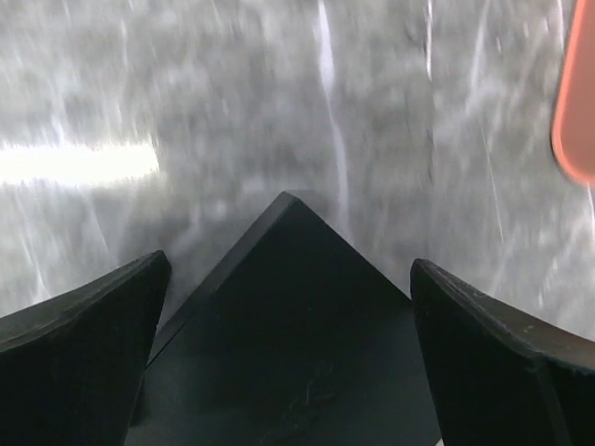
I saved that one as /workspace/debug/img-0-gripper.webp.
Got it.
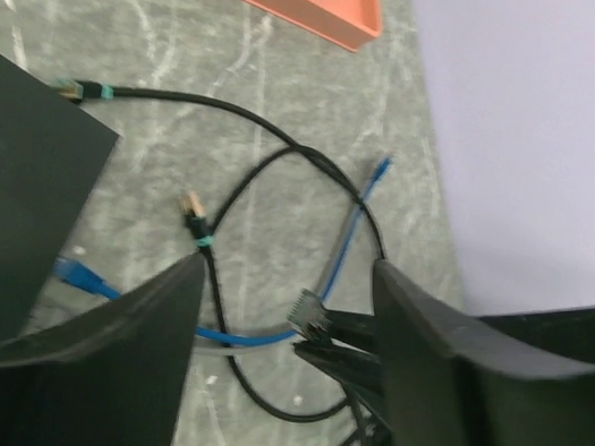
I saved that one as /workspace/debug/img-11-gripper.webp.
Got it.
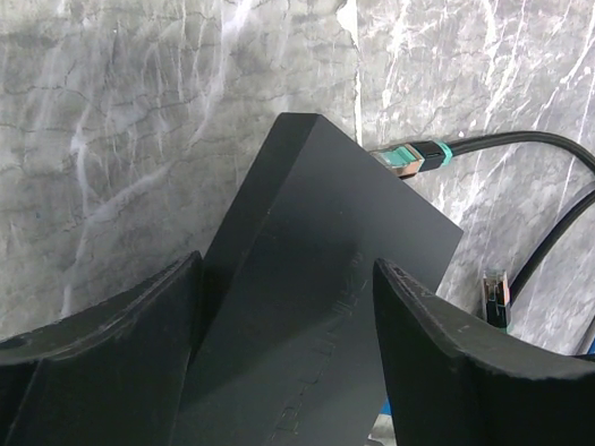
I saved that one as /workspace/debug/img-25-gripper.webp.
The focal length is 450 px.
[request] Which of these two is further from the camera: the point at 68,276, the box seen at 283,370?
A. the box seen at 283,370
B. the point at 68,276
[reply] A
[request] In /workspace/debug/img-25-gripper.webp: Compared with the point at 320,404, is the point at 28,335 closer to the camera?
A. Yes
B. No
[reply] A
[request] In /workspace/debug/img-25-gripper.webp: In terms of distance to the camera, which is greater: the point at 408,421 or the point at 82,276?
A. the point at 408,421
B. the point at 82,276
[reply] B
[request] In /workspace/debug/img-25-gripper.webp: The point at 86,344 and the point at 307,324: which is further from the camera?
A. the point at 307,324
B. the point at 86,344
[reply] A
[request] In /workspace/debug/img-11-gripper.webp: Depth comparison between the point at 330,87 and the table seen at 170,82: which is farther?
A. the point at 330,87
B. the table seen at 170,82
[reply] A
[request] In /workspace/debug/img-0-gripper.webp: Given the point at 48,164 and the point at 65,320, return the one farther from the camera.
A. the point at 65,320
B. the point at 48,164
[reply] B
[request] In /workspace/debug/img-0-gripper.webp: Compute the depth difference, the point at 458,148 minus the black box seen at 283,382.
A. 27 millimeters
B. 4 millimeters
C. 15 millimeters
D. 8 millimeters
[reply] A
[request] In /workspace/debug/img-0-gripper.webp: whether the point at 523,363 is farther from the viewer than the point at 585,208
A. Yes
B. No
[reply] B
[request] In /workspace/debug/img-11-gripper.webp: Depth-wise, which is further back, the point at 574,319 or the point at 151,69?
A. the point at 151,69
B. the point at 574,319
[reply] A
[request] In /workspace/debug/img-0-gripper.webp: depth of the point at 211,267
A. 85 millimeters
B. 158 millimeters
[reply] B
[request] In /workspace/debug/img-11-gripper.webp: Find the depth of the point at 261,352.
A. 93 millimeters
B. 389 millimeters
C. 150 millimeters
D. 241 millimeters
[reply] B
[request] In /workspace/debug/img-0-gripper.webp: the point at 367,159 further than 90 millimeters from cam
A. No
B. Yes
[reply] B
